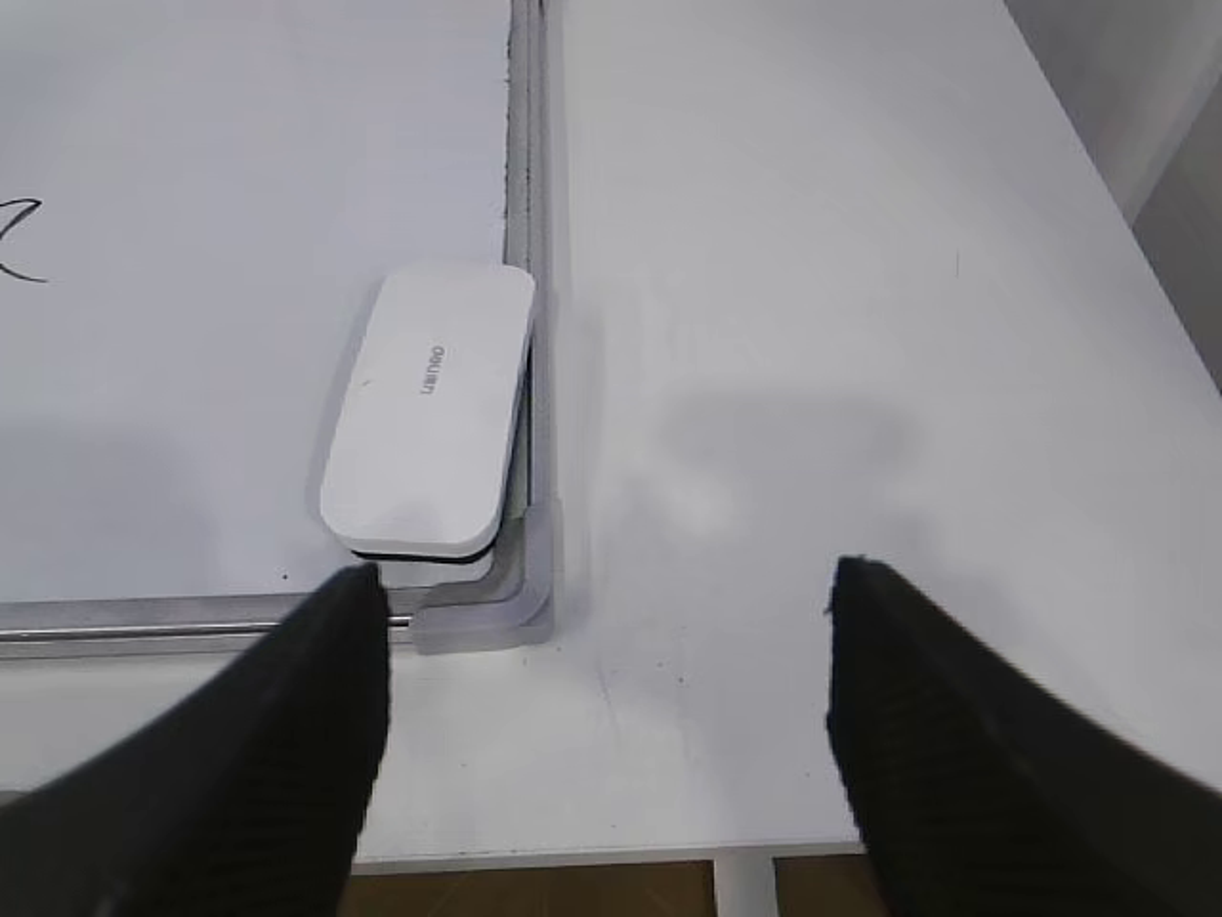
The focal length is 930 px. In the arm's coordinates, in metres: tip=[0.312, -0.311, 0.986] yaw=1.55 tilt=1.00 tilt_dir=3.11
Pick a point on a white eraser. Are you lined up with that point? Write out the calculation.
White eraser: pixel (417, 467)
Spot straight below the gripper: (584, 864)
Gap right in the picture ≈ -0.059 m
Gap up in the picture ≈ 0.121 m
Picture right, in the arm's axes = (cos(yaw), sin(yaw)) = (cos(1.55), sin(1.55)) = (0.021, 1.000)
Picture up, in the arm's axes = (-sin(yaw), cos(yaw)) = (-1.000, 0.021)
Move = gap right · picture right + gap up · picture up = -0.059 · (0.021, 1.000) + 0.121 · (-1.000, 0.021) = (-0.122, -0.056) m
Goal = tip + move = (0.312, -0.311) + (-0.122, -0.056) = (0.190, -0.367) m
Length of the move = √((-0.122)² + (-0.056)²) = 0.134 m
Lined up (within 0.02 m)? 0.134 ≥ 0.02, so no
